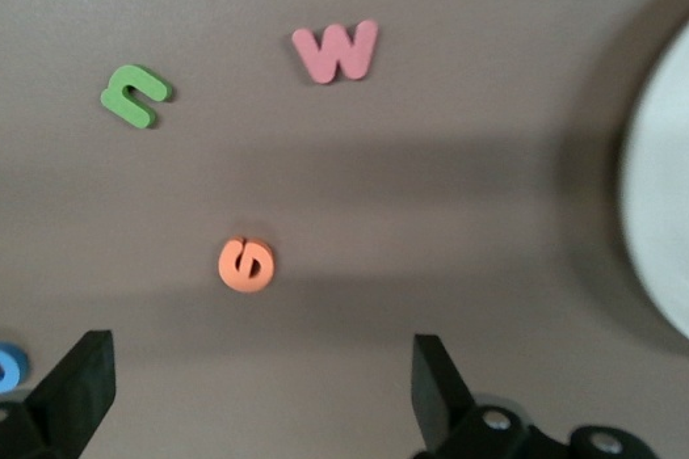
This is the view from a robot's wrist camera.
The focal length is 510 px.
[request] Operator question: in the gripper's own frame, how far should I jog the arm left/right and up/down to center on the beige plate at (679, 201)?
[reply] Shift 18.3 cm right and 3.4 cm up.
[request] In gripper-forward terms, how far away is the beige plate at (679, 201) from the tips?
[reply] Estimated 6.7 cm.
